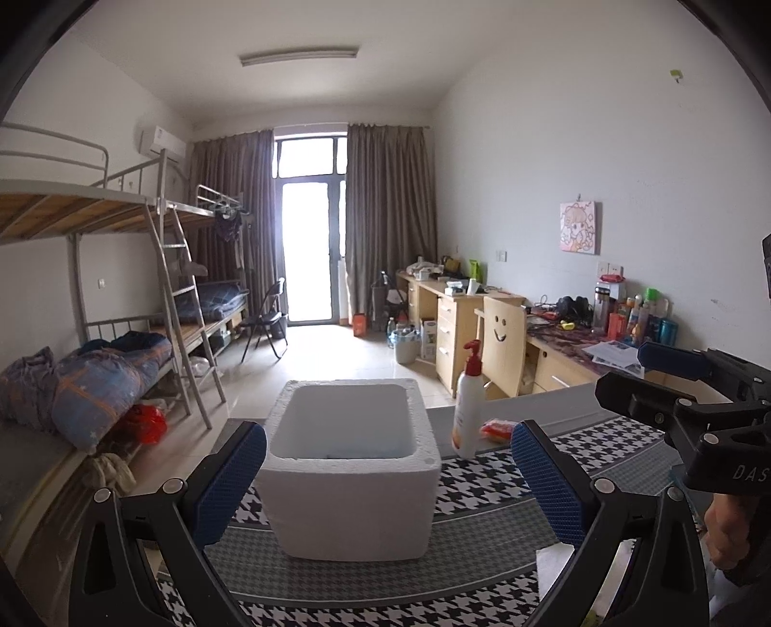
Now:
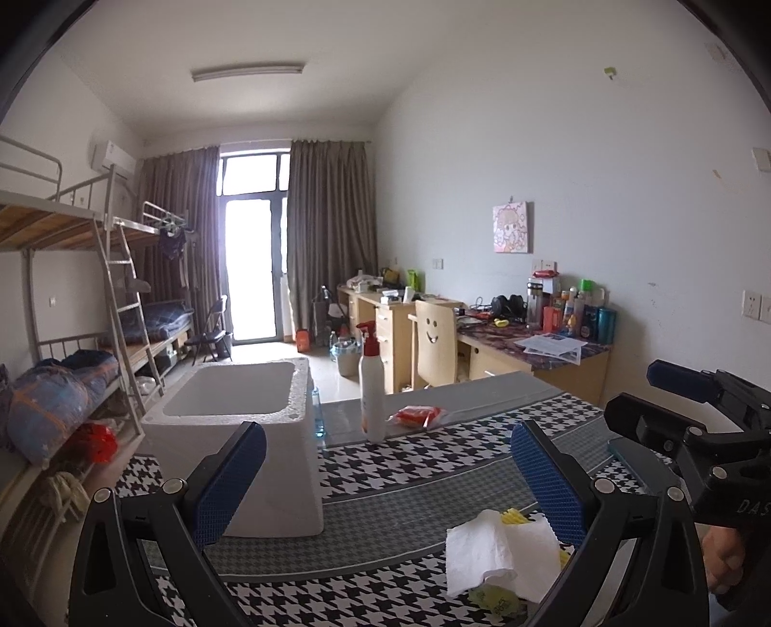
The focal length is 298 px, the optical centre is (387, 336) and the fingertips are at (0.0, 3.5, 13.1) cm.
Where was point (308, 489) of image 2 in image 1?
[425, 520]
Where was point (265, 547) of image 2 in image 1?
[366, 571]
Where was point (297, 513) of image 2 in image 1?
[405, 540]
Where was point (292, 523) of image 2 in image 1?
[398, 548]
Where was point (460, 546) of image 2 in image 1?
[551, 568]
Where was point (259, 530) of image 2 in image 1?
[361, 555]
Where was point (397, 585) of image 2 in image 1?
[494, 604]
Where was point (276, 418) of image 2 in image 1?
[409, 463]
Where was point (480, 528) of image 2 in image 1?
[567, 551]
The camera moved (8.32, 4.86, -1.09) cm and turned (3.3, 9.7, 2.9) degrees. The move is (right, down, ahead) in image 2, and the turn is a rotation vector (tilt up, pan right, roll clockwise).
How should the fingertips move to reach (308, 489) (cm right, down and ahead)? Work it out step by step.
In image 1: (425, 520)
Lens distortion: too large to triangulate
Estimated depth ≈ 25.4 cm
Right of the camera ≈ -7.7 cm
Down from the camera ≈ 14.9 cm
From the fingertips = (right, down, depth) - fingertips = (-7.7, 14.9, 25.4) - (0.0, 3.5, 13.1) = (-7.7, 11.4, 12.3) cm
Between the fingers? no
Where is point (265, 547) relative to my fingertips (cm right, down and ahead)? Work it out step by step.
In image 1: (366, 571)
Lens distortion: too large to triangulate
Estimated depth ≈ 24.6 cm
Right of the camera ≈ -13.5 cm
Down from the camera ≈ 23.3 cm
From the fingertips = (right, down, depth) - fingertips = (-13.5, 23.3, 24.6) - (0.0, 3.5, 13.1) = (-13.5, 19.8, 11.5) cm
Between the fingers? no
